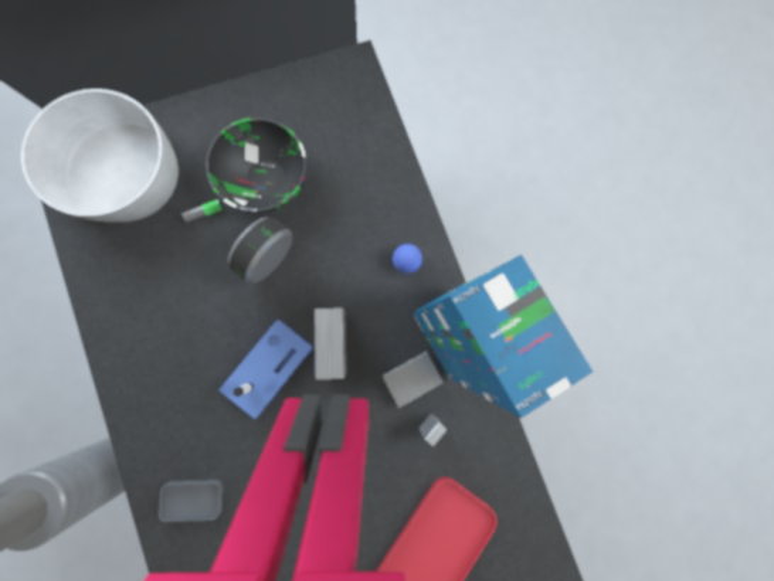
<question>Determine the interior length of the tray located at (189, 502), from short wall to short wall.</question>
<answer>Around 0.069 m.</answer>
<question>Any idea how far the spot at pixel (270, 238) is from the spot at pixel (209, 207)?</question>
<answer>Around 0.134 m.</answer>
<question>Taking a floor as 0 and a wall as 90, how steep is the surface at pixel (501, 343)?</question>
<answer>Around 0 degrees.</answer>
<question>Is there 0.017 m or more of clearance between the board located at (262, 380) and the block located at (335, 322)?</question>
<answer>No.</answer>
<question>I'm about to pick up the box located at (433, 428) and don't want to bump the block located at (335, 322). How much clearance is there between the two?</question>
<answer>Around 0.122 m.</answer>
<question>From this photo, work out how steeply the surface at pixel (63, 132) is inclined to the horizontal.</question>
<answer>Around 80 degrees.</answer>
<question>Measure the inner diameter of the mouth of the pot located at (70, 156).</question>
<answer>Around 0.157 m.</answer>
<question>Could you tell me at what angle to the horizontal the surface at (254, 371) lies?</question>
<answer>Around 0 degrees.</answer>
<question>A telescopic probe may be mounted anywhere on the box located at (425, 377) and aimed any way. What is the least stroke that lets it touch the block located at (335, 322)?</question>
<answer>Around 0.048 m.</answer>
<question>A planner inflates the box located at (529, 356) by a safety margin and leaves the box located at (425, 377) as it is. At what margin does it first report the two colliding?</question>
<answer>Around 0.011 m.</answer>
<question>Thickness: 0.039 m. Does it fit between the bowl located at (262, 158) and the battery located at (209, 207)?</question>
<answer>No.</answer>
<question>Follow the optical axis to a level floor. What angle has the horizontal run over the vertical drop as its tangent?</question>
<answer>Around 7 degrees.</answer>
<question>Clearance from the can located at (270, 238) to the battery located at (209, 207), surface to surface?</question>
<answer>Around 0.074 m.</answer>
